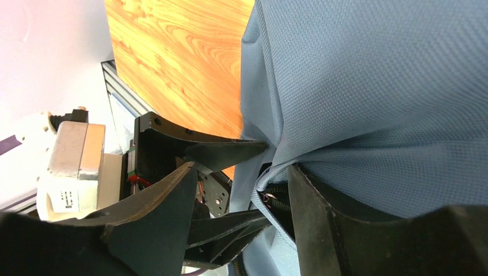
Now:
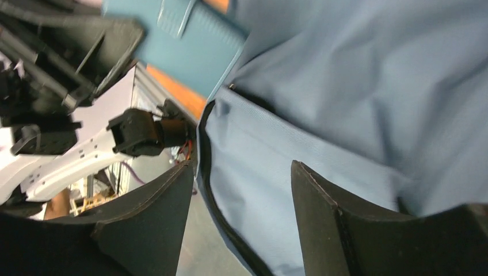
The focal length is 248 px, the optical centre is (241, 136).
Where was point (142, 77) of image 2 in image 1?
[116, 85]
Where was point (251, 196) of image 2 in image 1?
out of view
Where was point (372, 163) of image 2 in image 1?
out of view
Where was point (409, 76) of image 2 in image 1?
out of view
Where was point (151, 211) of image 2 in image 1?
on the gripper
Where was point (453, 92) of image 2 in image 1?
out of view
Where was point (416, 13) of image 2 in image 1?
out of view
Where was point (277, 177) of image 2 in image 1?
out of view
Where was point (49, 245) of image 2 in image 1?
on the gripper
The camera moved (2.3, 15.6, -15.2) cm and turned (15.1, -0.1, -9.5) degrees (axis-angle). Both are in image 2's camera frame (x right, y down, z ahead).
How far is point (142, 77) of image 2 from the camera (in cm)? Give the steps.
Match in image 1: (116, 85)
Lens distortion: small
Without the rotation = (116, 85) rotated by (-15.1, 0.1, 9.5) degrees = (125, 132)
Disparity in y = 132 - 77 = 55 px
Pixels from centre = 132 - 136 = -4 px
Depth = (focal length * move down - pixels from centre * move ahead) / disparity = (248 * 15.6 - (-4) * (-15.2)) / 55 = (3868.8 - 60.8) / 55 = 3808 / 55 = 69.2 cm
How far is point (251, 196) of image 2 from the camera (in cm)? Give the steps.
Match in image 1: out of view, so can't triangulate
Depth by eye ~ 33.3 cm
